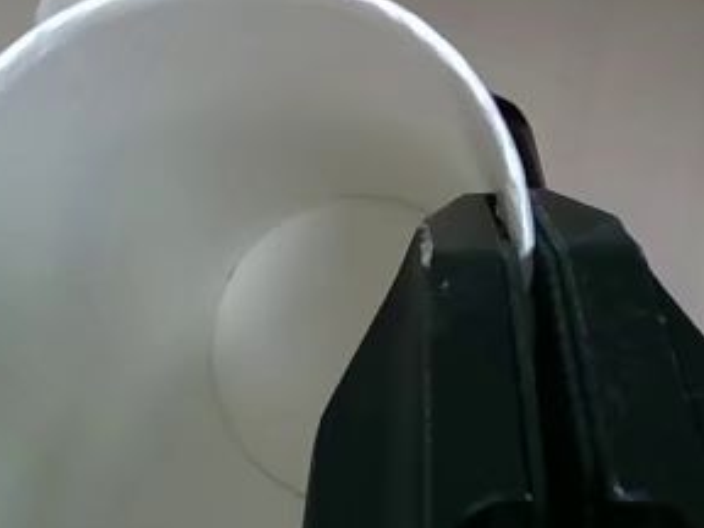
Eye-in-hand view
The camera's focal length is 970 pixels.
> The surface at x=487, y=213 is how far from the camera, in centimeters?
I'd say 8.6 cm.
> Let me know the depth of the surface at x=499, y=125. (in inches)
About 3.4 in.
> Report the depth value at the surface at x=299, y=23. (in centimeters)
About 9.9 cm.
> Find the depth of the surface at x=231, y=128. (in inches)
It's 5.1 in away.
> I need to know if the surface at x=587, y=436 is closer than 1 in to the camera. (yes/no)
no
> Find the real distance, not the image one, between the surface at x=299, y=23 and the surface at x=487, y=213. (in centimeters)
I get 3.0 cm.
